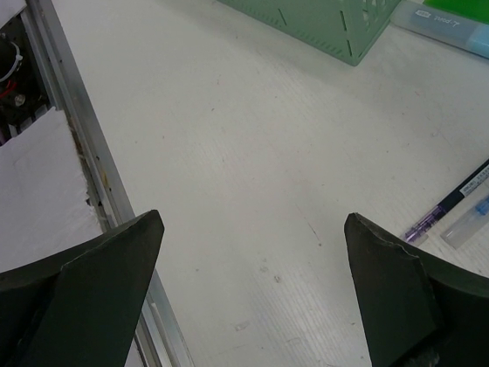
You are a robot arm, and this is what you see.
Relative to the end effector, the blue pen seen at (485, 209) falls on the right.
To be level with the blue pen seen at (485, 209), the gripper must still advance 6.3 centimeters.
The distance separating the purple pen seen at (416, 234) from the fingertips is 16.8 centimeters.
